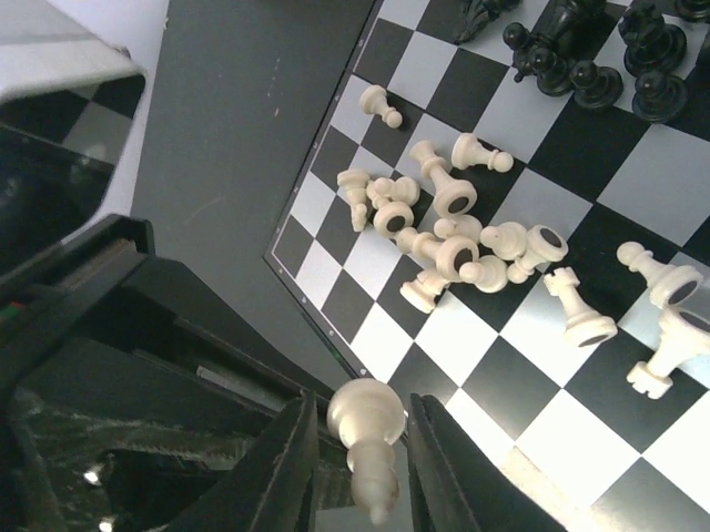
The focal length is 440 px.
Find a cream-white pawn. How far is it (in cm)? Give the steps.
Pixel: (683, 329)
Opposite edges: (650, 397), (695, 314)
Size in the image = sqrt((695 - 650)^2 + (397 - 314)^2) = 94 px
Actual size: about 2.9 cm
Depth = focal length * actual size / size in the image = 440 * 2.9 / 94 = 13.6 cm
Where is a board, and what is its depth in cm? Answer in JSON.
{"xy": [607, 457], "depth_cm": 15.3}
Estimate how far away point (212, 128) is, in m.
0.405
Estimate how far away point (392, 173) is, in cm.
22.8
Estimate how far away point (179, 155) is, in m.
0.456
